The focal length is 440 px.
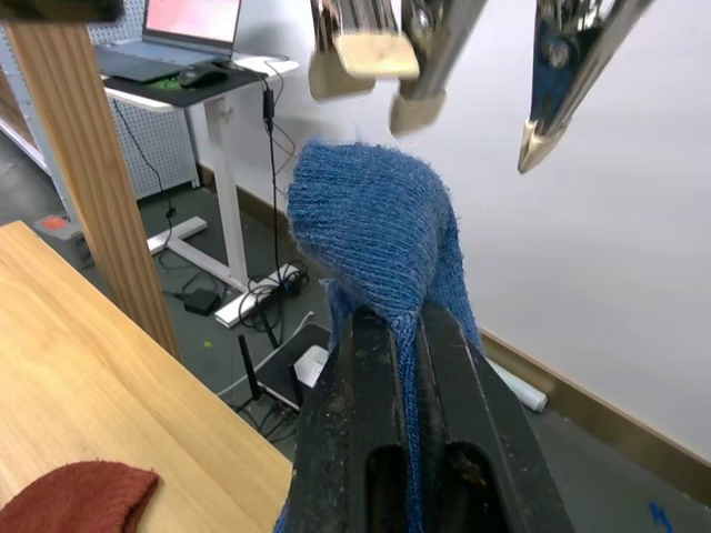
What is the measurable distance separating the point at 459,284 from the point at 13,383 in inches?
12.38

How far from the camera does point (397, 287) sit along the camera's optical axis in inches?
3.27

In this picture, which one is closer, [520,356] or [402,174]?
[402,174]

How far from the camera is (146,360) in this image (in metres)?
0.30

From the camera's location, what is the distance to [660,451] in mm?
859

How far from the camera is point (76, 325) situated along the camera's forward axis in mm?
324

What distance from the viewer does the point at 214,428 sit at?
0.846 feet

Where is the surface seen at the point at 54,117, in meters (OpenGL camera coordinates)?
(-0.233, 0.113, -0.331)

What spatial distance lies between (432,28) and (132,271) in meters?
0.40

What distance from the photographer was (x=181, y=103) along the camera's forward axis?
839mm

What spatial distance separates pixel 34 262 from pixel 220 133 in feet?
2.33

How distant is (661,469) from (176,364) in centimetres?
100.8

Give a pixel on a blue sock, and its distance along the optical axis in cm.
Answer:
(378,238), 8.5 cm

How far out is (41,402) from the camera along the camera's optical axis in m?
0.27

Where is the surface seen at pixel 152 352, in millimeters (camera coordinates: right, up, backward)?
(-143, -63, -303)

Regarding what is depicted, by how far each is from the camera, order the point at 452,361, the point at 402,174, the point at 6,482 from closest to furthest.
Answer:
the point at 452,361, the point at 402,174, the point at 6,482

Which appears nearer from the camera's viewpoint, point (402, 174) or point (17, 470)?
point (402, 174)

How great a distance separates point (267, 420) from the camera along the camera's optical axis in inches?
37.14
